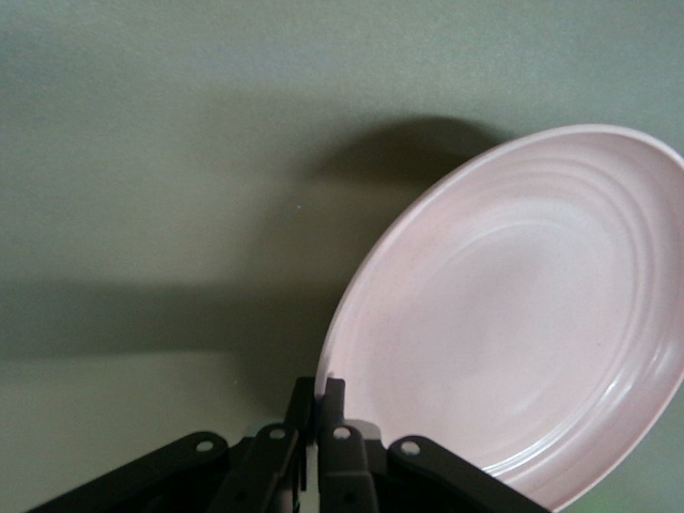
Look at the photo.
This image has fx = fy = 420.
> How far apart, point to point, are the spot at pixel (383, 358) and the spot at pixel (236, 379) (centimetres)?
7.9
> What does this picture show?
A black gripper is holding a pale pink plate by its rim, with a plain grey-green surface behind it.
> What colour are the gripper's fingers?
The gripper's fingers are black.
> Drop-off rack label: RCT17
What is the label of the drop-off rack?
RCT17
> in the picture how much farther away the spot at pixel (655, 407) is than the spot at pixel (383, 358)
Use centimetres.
3.2
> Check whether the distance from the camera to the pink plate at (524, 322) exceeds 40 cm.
Nope.
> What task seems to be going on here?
The gripper seems to be picking up or moving a plate.
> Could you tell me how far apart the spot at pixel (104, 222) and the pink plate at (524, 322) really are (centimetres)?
18.9
